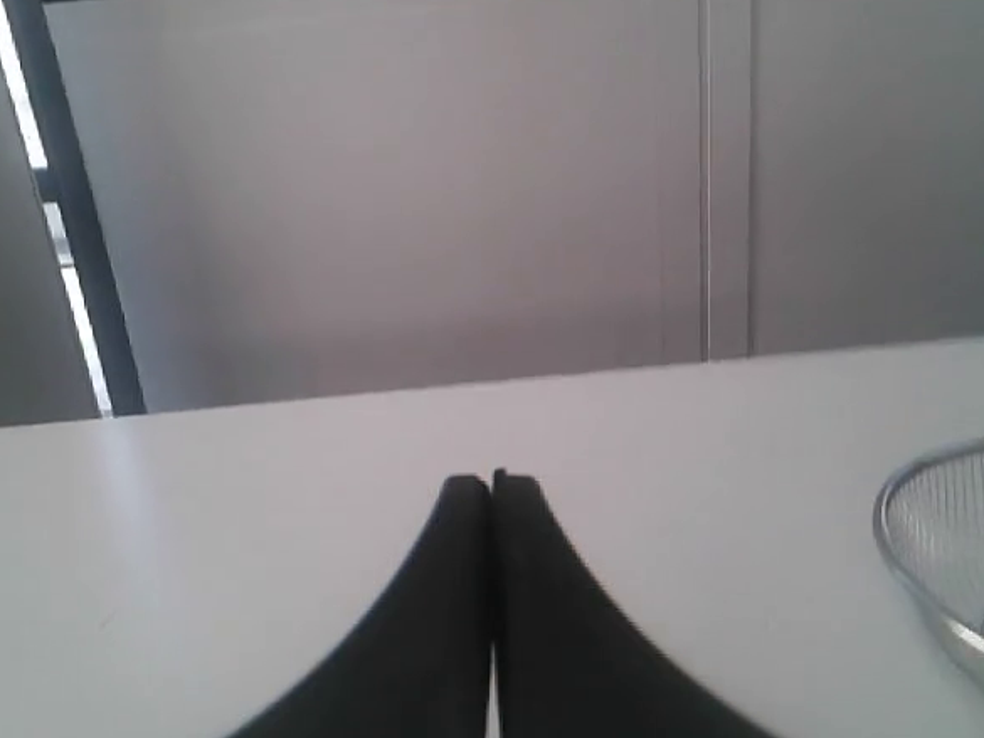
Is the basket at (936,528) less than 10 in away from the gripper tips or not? No
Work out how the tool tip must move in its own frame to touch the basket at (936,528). Right: 9.5 in, then down: 7.5 in, then forward: 10.9 in
